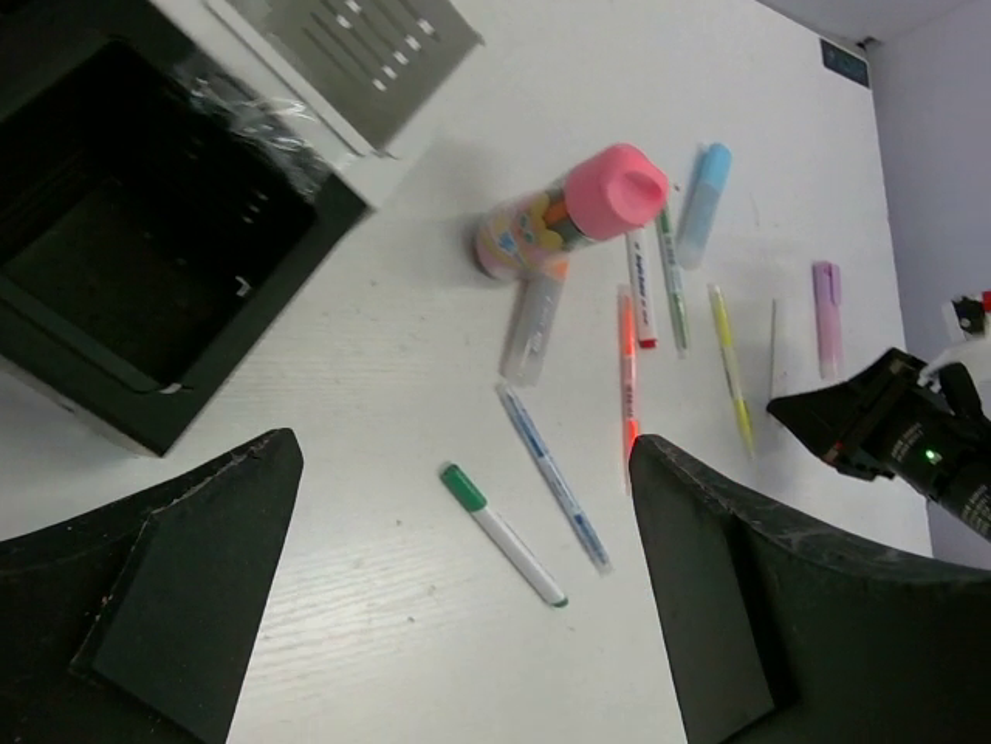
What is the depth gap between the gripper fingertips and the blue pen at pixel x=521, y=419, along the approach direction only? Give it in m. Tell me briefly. 0.147m forward.
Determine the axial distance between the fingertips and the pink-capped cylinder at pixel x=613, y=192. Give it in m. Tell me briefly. 0.172m in the pointing direction.
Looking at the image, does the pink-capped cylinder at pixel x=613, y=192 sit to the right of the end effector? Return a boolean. True
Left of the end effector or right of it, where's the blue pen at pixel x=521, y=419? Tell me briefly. Confirmed: right.
